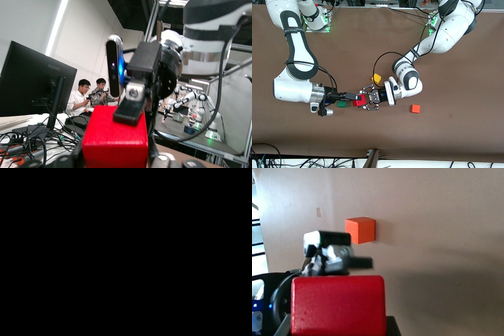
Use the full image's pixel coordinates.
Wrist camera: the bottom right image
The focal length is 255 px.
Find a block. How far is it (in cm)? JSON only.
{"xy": [338, 323], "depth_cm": 13.7}
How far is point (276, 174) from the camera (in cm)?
103.9
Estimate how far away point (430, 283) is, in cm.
46.7
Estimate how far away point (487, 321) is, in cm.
38.6
